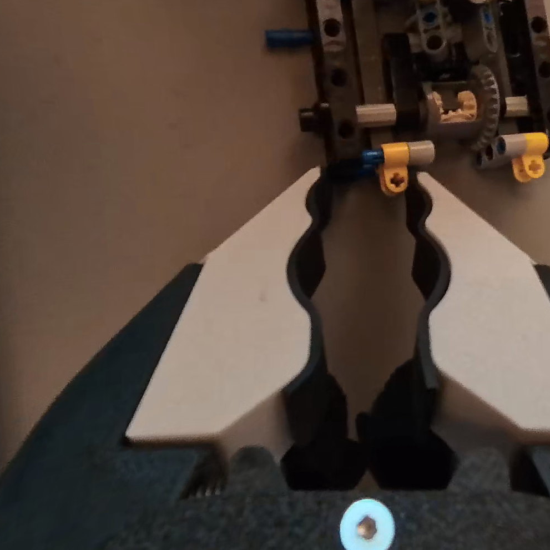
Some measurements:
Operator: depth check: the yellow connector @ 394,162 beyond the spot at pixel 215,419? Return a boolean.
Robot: True
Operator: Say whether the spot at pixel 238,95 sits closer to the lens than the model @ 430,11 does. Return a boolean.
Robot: False
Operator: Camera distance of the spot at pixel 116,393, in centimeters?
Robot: 7.8
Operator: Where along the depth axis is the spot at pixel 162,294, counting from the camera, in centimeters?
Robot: 9.5
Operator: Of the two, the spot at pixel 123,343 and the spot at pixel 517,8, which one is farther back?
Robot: spot at pixel 517,8
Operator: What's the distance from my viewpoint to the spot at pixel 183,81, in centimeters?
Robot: 14.9
